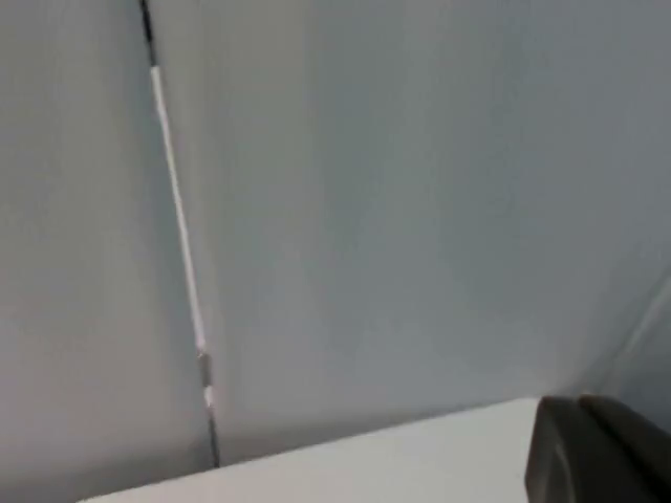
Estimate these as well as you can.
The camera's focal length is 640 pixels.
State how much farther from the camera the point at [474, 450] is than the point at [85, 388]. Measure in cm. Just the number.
11.4
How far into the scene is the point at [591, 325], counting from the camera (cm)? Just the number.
62.3
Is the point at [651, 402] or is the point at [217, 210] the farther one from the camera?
point at [651, 402]
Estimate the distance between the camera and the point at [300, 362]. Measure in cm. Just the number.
57.2
